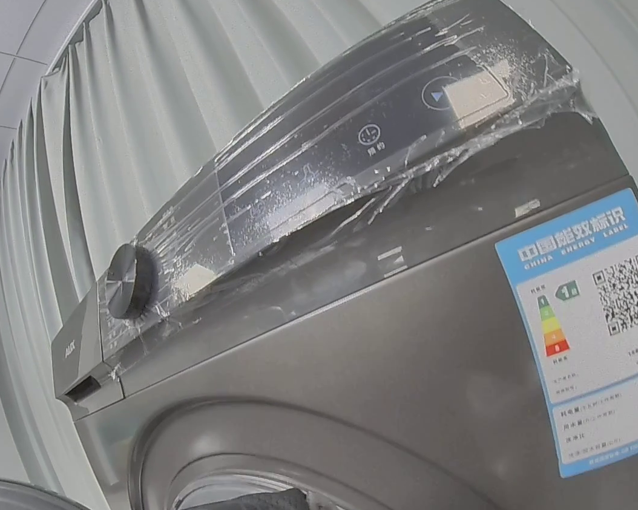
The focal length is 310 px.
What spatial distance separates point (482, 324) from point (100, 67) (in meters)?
1.941

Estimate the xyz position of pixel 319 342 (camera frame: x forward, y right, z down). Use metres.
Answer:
(0.156, 0.001, 0.044)

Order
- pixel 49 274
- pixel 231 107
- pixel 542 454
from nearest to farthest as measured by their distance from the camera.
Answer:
pixel 542 454 → pixel 231 107 → pixel 49 274

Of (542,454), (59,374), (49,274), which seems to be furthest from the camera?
(49,274)

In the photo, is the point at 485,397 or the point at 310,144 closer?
the point at 485,397

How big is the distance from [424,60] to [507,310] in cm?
11.9

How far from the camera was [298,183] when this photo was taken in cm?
16.0

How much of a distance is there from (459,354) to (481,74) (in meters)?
0.122

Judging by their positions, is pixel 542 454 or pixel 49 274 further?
pixel 49 274

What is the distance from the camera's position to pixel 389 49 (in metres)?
0.152

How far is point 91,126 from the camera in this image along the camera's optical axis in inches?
49.93

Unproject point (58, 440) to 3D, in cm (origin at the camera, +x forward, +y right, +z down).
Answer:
(123.2, -151.3, 98.9)

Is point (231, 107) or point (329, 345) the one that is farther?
point (231, 107)

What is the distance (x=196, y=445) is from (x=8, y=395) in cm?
276.8

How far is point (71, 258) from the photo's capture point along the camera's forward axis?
116.1 cm

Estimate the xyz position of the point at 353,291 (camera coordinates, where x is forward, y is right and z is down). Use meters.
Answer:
(0.149, 0.017, 0.017)

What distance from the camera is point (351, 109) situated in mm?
154

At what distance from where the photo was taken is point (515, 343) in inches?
4.64

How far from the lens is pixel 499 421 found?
117mm

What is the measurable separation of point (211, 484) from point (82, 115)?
1.812 meters

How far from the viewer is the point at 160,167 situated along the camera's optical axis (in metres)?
1.038

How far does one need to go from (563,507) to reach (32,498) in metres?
0.476

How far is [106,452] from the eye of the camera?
27.4 cm
